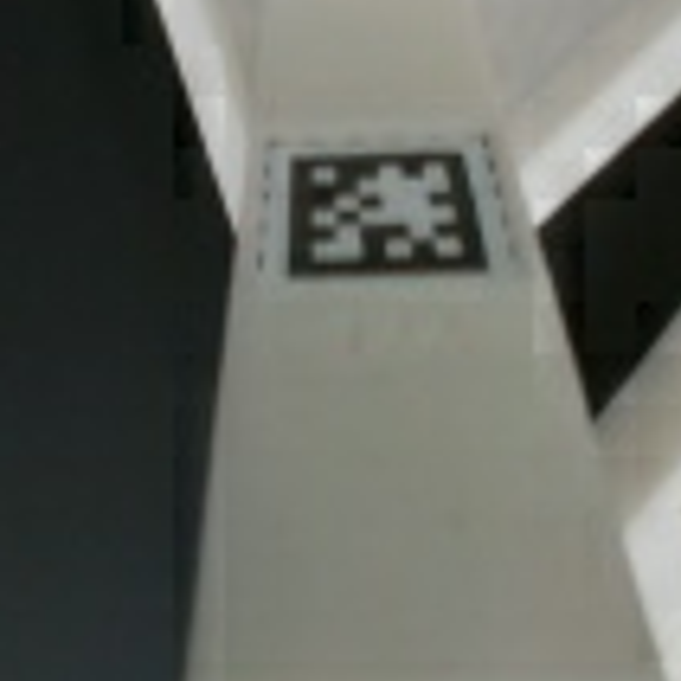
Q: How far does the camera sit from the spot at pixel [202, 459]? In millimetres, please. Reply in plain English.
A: About 214 millimetres.
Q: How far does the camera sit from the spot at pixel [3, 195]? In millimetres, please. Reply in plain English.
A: About 203 millimetres.
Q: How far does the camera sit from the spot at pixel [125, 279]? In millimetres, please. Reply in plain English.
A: About 206 millimetres.
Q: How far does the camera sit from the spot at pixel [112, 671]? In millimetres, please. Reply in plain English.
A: About 221 millimetres.
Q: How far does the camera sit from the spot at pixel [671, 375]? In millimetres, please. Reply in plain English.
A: About 201 millimetres.
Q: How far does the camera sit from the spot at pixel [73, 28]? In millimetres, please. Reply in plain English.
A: About 197 millimetres.
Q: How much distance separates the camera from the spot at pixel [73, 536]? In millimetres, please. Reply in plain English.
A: Estimated at 216 millimetres.
